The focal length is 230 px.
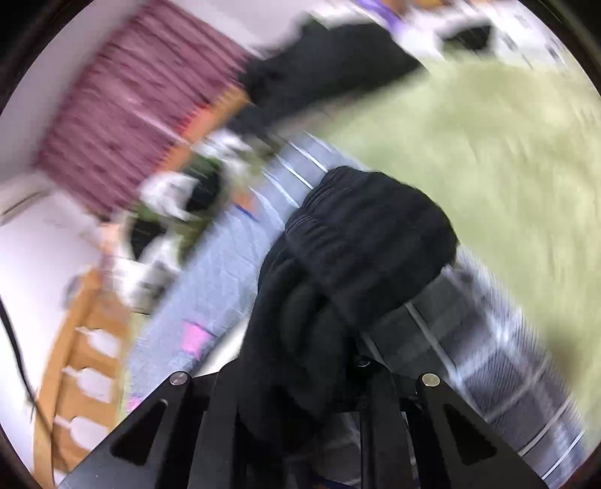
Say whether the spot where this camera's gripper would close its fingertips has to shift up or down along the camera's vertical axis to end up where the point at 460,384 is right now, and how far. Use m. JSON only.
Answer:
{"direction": "down", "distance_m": 0.050}

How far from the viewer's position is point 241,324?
320mm

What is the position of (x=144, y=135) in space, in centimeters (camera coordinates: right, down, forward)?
(-158.2, -118.0, 164.2)

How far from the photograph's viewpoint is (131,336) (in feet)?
2.91

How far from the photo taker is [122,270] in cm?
60.0

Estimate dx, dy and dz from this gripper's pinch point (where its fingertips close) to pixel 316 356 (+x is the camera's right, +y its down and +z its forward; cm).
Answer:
(0.3, 0.2, -4.6)

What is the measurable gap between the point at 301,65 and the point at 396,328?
0.60m

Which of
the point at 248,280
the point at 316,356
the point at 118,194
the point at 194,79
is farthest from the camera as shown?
the point at 118,194

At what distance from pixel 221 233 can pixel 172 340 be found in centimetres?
29.0

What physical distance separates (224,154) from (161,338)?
556 mm

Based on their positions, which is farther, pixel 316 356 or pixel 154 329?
pixel 154 329

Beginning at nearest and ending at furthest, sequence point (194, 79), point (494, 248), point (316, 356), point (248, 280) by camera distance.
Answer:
point (316, 356), point (494, 248), point (248, 280), point (194, 79)

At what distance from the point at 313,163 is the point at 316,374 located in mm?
351

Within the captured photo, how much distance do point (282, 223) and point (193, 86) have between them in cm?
224.7

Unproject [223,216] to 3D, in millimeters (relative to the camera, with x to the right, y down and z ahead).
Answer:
(-234, -114, 632)

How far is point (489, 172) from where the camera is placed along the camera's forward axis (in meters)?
0.17

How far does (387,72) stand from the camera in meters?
0.38

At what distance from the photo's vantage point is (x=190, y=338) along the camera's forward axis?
1.349ft

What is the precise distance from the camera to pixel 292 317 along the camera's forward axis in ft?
0.29

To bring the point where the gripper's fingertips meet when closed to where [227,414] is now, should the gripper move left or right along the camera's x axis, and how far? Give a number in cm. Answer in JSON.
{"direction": "left", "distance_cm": 2.5}

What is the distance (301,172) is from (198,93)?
2167 mm

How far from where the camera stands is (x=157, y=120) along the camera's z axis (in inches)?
63.00

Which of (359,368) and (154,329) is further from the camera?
(154,329)

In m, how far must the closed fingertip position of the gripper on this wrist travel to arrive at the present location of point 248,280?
0.26

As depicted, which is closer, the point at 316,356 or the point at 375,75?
the point at 316,356

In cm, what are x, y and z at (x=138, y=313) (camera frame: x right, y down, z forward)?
(-84.4, 29.3, 92.7)

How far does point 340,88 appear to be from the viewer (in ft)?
1.40
